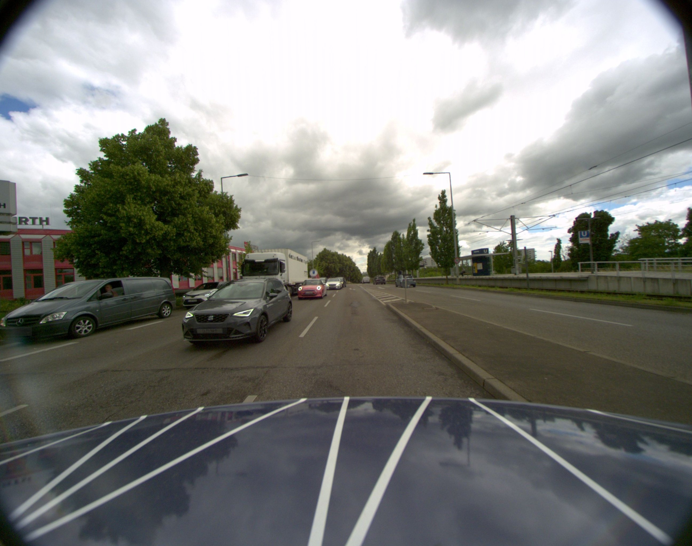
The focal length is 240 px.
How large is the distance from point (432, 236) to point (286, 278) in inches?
671

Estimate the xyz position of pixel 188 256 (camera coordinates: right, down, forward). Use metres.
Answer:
(-10.72, -1.31, 16.40)

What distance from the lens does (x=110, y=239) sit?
12.7 metres

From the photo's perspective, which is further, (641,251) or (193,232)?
(641,251)

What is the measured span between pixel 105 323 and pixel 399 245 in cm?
3854

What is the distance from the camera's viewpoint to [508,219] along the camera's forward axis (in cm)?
2583

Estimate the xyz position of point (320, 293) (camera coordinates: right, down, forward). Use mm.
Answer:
(-1796, 1198, 16339)

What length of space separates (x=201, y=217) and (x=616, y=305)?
2057 cm

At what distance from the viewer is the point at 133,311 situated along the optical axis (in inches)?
354

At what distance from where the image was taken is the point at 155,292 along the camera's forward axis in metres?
10.2

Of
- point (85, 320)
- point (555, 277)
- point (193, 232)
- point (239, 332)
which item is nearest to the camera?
point (239, 332)

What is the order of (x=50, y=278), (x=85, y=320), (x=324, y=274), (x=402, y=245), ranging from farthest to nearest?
1. (x=324, y=274)
2. (x=402, y=245)
3. (x=50, y=278)
4. (x=85, y=320)

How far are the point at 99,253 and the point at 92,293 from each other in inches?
223

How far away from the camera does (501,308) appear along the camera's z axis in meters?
10.4

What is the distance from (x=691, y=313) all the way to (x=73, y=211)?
93.2 feet

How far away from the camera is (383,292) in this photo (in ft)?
73.6

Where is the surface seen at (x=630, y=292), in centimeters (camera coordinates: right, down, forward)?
(1680, 96, 1442)

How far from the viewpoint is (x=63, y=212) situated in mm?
14738

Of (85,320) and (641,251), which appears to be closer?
(85,320)

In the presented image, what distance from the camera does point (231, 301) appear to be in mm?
7365

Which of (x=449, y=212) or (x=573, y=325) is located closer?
(x=573, y=325)

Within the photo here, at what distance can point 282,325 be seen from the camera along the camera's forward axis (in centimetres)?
835

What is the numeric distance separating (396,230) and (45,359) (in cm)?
4624
